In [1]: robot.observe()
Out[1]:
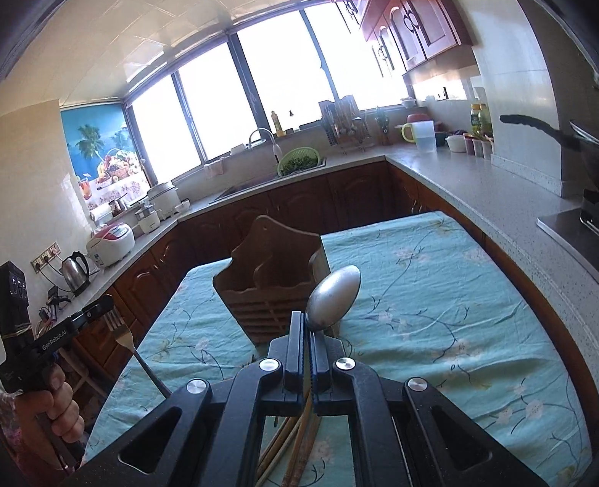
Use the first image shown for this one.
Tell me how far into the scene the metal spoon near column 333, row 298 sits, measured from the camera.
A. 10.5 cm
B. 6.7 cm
A. 10.5 cm

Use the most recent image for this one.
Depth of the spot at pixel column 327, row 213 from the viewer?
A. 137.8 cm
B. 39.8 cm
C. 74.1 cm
A. 137.8 cm

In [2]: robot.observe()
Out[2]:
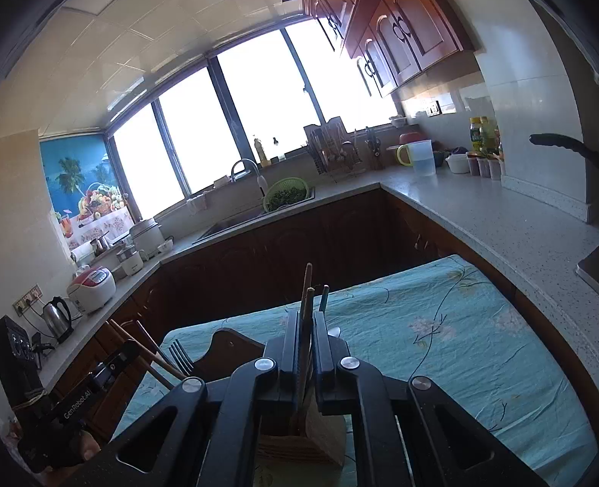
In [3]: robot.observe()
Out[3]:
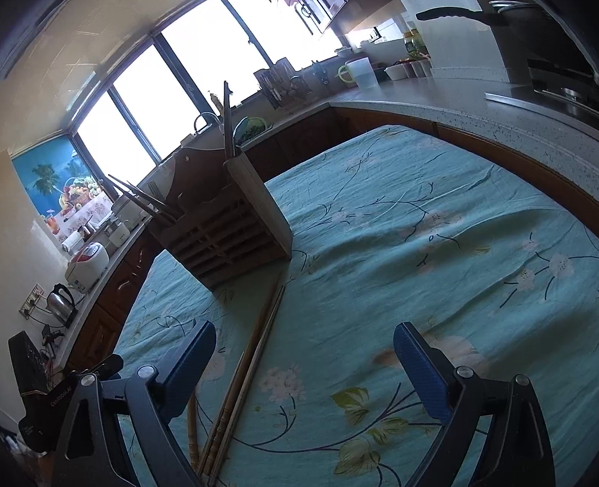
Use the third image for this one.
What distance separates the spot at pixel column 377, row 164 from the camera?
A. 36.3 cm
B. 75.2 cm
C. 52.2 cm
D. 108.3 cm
A. 36.3 cm

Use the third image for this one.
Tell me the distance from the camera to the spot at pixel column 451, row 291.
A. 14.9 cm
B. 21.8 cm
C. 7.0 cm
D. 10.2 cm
A. 14.9 cm

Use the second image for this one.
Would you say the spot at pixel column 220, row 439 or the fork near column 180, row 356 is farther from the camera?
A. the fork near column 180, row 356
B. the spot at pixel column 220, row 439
A. the fork near column 180, row 356

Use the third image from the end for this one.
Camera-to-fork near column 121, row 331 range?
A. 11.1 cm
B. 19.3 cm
B. 19.3 cm

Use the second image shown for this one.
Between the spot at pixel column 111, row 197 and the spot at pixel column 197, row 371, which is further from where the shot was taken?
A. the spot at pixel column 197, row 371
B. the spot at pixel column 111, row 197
B. the spot at pixel column 111, row 197

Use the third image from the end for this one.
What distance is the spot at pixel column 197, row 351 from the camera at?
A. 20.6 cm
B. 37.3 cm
B. 37.3 cm

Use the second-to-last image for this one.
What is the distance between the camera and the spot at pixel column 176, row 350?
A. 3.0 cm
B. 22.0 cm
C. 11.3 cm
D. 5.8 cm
B. 22.0 cm

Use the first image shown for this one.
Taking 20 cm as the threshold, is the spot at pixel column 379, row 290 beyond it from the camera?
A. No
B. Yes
B. Yes

